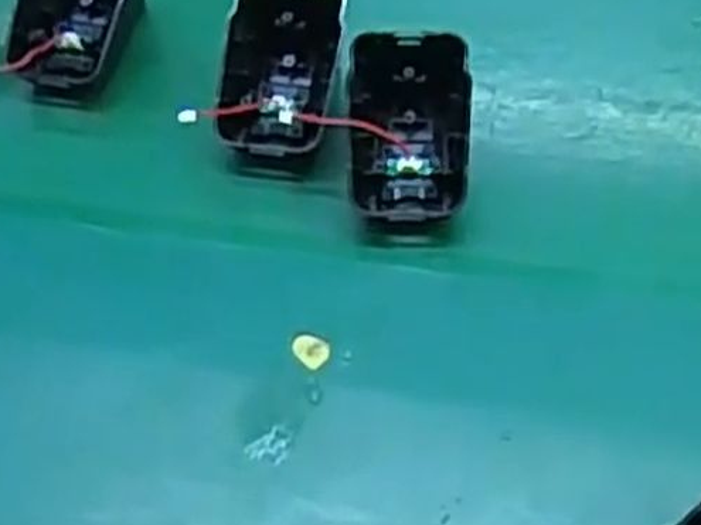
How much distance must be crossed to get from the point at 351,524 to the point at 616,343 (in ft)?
0.363

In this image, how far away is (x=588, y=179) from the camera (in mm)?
402

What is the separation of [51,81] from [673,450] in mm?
276

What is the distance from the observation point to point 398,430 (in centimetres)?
33.7

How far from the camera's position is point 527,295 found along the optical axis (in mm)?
376

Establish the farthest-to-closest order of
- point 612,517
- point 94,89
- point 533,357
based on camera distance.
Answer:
point 94,89 > point 533,357 > point 612,517

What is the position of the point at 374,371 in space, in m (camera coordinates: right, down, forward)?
(0.008, 0.036, 0.351)

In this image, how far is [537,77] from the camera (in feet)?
1.406

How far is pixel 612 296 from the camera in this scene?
37.5 centimetres

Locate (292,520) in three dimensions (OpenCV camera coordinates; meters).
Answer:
(-0.017, 0.077, 0.322)

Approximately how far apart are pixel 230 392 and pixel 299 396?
0.024 metres

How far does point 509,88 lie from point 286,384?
0.512ft

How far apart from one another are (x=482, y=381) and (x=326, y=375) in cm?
5.1

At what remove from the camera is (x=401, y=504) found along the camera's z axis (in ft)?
1.058

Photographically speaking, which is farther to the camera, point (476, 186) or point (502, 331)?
point (476, 186)

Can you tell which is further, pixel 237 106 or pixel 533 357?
pixel 237 106

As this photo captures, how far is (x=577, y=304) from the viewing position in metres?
0.372

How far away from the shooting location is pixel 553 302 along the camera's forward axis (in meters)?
0.374

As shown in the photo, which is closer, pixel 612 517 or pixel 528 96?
pixel 612 517

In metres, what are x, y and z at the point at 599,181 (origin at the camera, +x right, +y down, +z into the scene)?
(0.094, -0.031, 0.401)

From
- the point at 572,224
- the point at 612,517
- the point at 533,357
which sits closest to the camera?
the point at 612,517

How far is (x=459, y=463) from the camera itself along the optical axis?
0.331m
